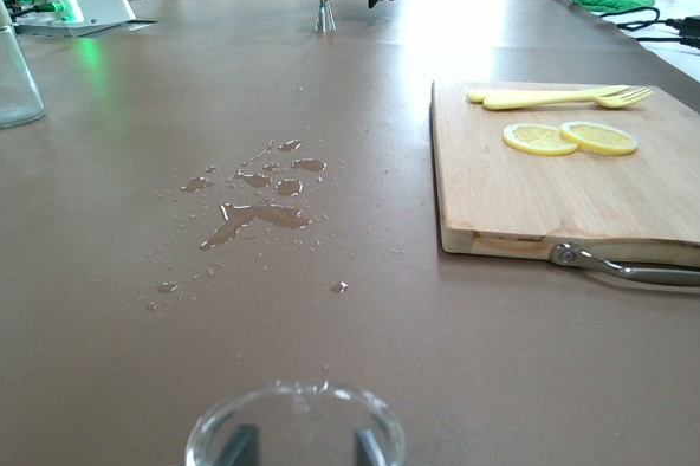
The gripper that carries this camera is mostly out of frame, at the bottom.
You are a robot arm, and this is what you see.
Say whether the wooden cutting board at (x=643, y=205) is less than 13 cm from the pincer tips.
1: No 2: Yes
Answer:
1: No
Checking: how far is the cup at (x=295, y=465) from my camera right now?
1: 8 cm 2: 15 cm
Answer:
2: 15 cm
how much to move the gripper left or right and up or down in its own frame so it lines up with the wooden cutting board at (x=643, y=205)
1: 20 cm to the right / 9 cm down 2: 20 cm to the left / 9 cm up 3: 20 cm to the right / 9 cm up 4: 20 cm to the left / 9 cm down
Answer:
3: 20 cm to the right / 9 cm up
